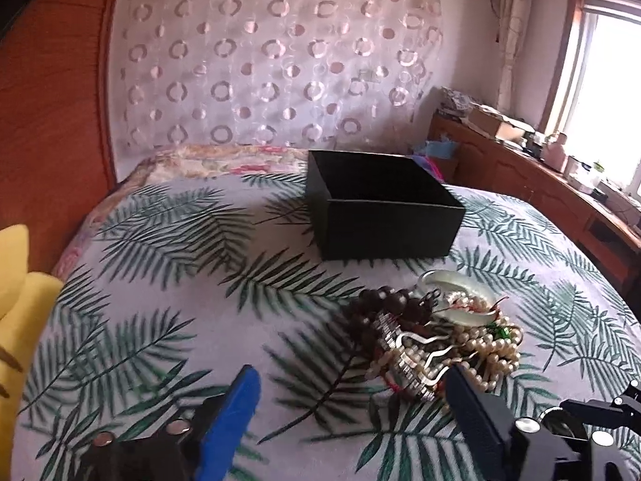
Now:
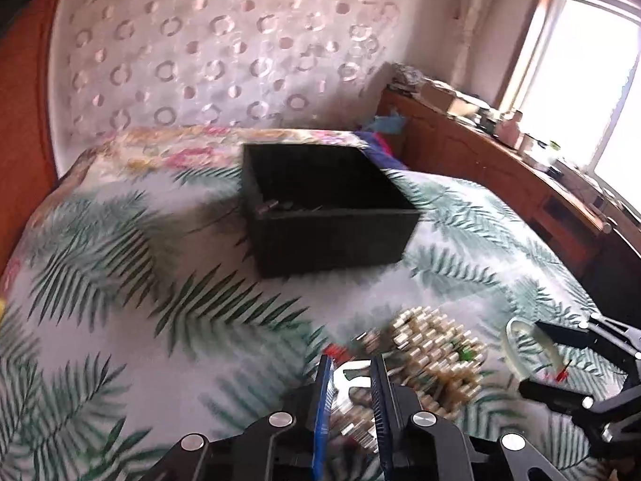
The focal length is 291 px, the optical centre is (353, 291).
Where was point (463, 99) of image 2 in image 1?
[509, 123]
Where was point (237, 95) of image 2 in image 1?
[292, 117]
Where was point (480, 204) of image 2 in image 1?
[522, 217]
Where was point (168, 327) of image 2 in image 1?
[238, 292]
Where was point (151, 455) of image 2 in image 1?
[206, 392]
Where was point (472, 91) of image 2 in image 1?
[518, 115]
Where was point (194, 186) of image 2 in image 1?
[262, 187]
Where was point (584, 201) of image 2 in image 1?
[628, 223]
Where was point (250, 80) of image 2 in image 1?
[303, 103]
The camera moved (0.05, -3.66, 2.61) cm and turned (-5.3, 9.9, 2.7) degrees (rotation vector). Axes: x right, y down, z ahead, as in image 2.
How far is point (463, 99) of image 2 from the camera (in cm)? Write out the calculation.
Same point in image 1: (509, 123)
Lens distortion: too large to triangulate
Depth by eye ≈ 141.2 cm
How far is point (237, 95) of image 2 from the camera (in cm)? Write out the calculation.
Same point in image 1: (292, 117)
Lens distortion: too large to triangulate
Depth by eye ≈ 150.7 cm
